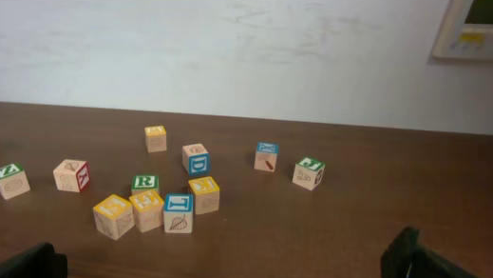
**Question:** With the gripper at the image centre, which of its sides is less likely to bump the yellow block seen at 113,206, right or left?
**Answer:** right

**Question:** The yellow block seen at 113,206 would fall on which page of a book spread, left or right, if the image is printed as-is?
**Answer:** left

